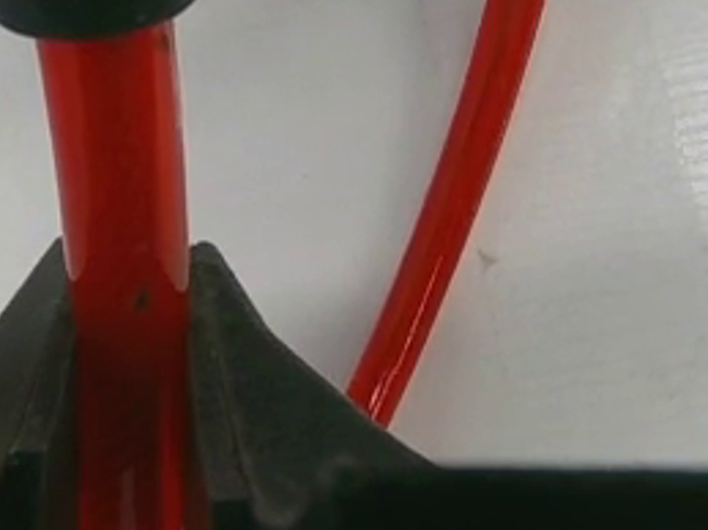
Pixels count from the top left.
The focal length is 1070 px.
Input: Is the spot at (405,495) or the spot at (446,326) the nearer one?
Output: the spot at (405,495)
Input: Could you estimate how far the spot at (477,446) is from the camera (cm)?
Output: 26.0 cm
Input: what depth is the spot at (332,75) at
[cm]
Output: 26.7 cm
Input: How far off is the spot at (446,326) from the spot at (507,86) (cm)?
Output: 5.8 cm
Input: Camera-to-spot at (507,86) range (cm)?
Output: 24.4 cm
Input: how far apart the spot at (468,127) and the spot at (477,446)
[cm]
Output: 7.3 cm
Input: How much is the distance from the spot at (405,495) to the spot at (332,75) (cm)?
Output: 23.7 cm
